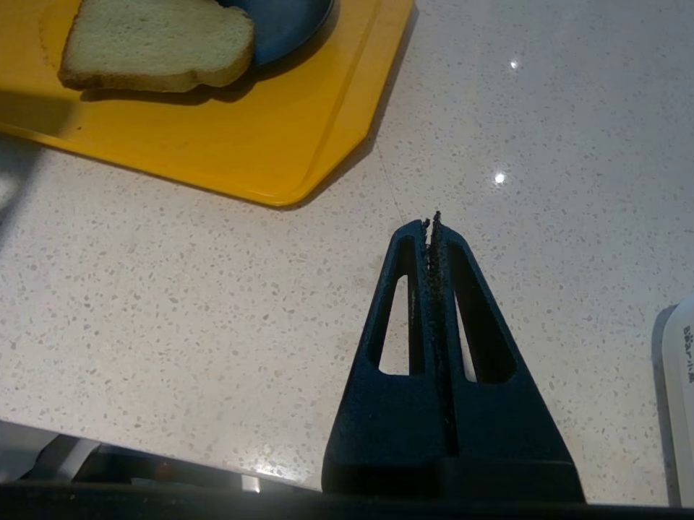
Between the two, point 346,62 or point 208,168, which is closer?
point 208,168

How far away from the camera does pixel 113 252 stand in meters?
0.319

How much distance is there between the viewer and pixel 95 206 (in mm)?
332

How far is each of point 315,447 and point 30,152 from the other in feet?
0.964

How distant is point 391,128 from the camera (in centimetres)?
35.8

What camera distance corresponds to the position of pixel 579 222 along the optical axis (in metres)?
0.327

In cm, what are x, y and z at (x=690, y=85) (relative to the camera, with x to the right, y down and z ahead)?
(29.5, -15.0, 37.4)

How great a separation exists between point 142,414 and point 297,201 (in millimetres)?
164

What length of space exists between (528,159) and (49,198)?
0.346 metres

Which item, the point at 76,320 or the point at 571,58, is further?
the point at 571,58

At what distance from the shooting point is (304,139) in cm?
36.2

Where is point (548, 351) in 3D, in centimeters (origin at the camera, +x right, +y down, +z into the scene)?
(13.2, 6.0, 29.4)

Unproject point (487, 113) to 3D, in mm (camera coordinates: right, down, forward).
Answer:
(112, -118, 364)

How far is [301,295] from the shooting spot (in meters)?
0.307

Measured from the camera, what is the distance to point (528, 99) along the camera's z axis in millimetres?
368

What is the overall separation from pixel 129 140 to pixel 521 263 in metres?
0.302

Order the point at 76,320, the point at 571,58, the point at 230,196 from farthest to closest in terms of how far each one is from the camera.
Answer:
the point at 571,58, the point at 230,196, the point at 76,320

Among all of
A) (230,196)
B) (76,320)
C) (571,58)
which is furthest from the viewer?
(571,58)

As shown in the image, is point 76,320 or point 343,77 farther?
point 343,77

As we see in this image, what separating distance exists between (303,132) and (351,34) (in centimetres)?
11.4

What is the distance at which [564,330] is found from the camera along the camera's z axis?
29.9 centimetres

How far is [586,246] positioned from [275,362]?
0.230 meters

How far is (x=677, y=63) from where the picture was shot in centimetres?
38.2
